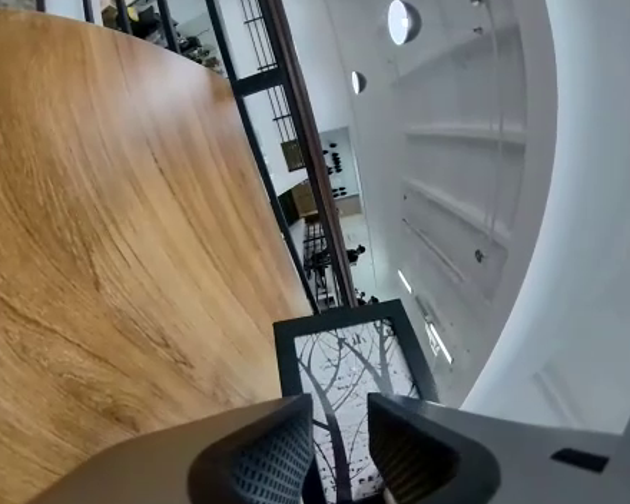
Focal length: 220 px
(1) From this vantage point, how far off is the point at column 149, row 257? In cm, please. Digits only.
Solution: 22.0
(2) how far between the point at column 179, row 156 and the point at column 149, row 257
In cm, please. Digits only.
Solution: 18.3
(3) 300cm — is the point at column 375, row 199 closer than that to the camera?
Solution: No.
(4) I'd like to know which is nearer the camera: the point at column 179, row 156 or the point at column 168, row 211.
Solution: point at column 168, row 211
